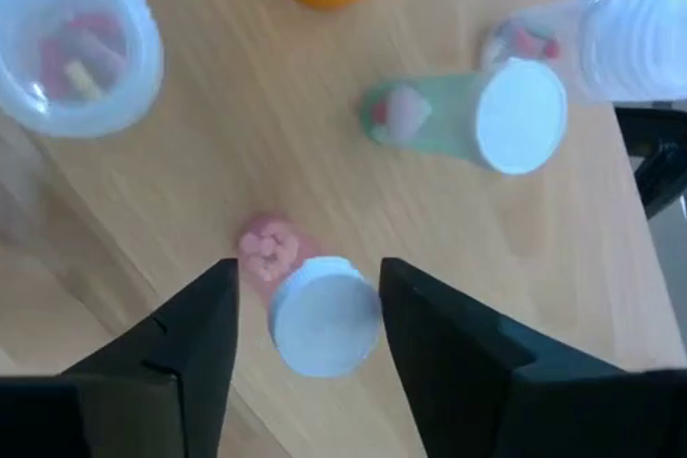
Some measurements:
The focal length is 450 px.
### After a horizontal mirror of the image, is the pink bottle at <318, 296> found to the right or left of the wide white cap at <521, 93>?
right

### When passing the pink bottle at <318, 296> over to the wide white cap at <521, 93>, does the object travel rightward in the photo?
yes

